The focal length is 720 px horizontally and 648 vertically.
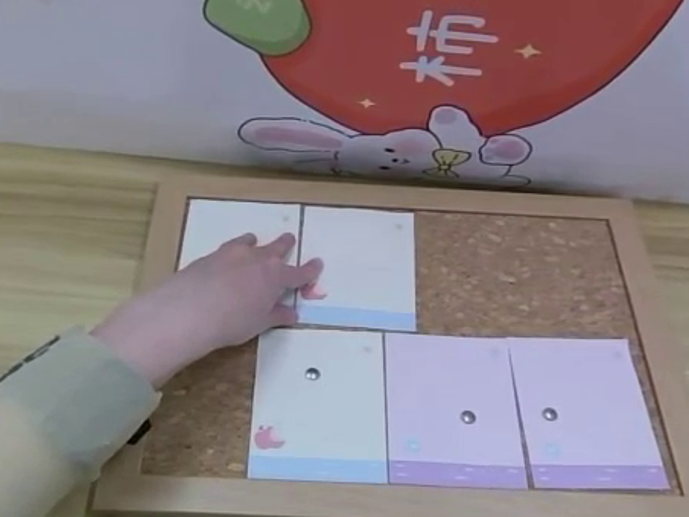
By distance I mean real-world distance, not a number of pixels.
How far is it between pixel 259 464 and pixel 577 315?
0.878ft

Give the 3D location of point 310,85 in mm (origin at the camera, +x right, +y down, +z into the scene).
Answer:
(-25, -140, 523)

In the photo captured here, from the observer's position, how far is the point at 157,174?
595 millimetres

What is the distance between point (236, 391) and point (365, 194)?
0.224 metres

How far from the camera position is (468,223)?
59.4cm

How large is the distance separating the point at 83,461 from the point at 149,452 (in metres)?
0.110

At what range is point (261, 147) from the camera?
58.0 cm

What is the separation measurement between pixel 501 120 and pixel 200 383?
12.10 inches

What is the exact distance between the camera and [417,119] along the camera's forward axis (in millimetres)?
543

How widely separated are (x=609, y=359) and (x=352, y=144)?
0.868 ft

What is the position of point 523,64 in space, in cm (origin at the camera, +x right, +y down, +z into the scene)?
(12.2, -14.7, 49.9)

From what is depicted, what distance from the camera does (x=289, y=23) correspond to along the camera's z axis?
0.477m

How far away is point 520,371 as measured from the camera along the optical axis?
1.687ft

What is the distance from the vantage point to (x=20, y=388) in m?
0.342

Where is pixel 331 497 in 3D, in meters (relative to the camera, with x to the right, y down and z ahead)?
(-0.009, 0.166, 0.444)

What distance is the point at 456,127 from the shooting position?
1.810 feet

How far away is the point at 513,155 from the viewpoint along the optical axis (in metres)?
0.575
